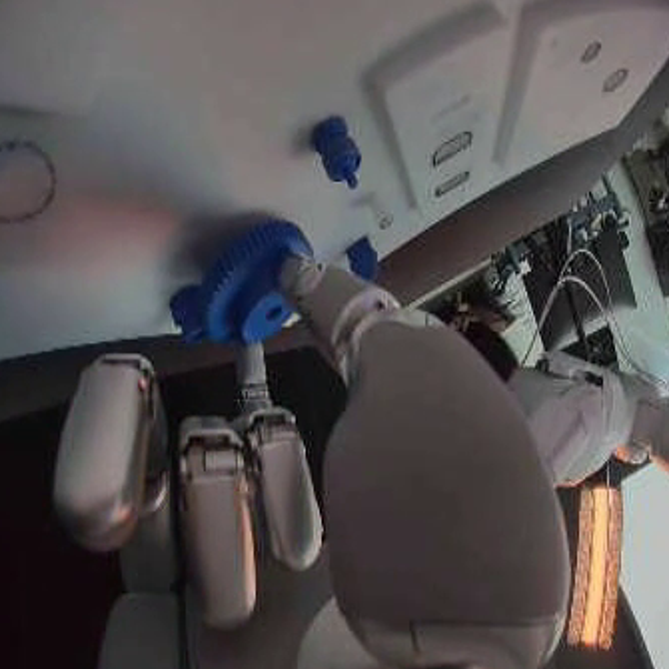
**Question:** Could you figure out which of point (452, 200) and point (440, 184) is farther away?
**Answer:** point (452, 200)

**Question:** Could you tell me how far apart point (468, 144) and point (452, 200) really are, in cm? A rough figure will do. Number only.
**Answer:** 7

**Question:** What's the distance from my viewpoint to point (388, 188), in cm? A rough figure will do. Number only.
**Answer:** 15

**Question:** Point (388, 188) and point (366, 140): distance, in cm? A rough figure will do. Number only.
**Answer:** 5

**Question:** distance camera point (326, 222)
Give it in cm. A rough figure will do. Number only.
**Answer:** 15

**Question:** Please estimate how far point (326, 222) lies from point (440, 184). Give it in cm. A rough figure will do. Number only.
**Answer:** 7

**Question:** In this image, is point (120, 264) over 20 cm away from the camera? Return a boolean.
**Answer:** False

